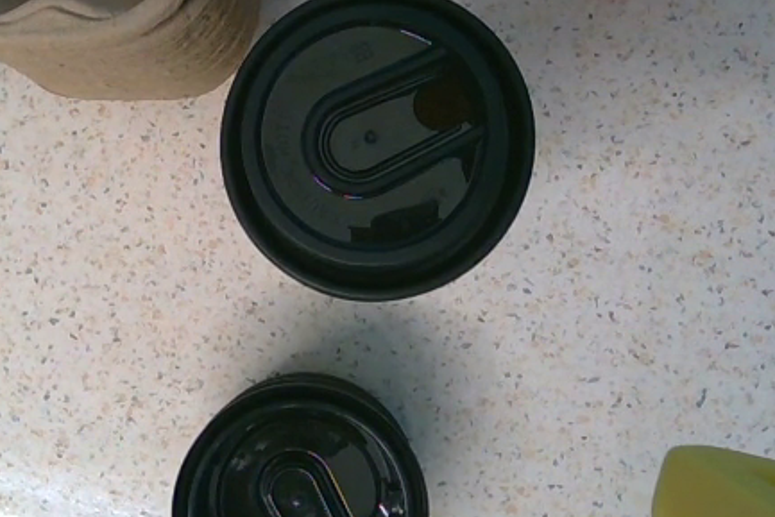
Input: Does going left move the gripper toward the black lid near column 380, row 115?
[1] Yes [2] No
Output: 2
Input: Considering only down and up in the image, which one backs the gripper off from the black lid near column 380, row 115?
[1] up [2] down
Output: 2
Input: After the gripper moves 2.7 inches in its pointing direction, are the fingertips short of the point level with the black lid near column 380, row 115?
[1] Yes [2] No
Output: 1
